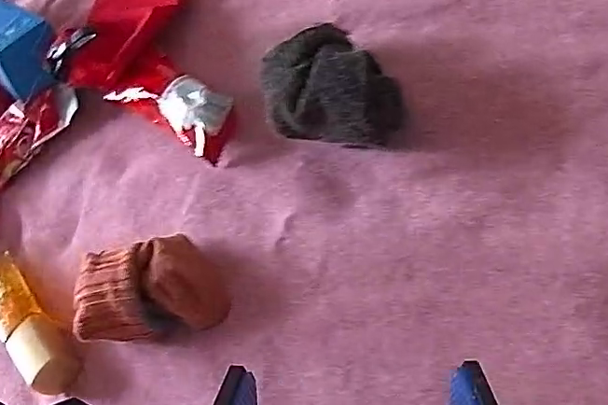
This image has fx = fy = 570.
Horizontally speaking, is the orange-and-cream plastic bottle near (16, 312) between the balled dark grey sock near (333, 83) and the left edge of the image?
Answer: Yes.
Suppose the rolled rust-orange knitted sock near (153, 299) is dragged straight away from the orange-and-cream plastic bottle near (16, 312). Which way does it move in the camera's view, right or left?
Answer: Right.
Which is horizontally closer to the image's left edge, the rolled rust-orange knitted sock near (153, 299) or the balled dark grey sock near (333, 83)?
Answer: The rolled rust-orange knitted sock.
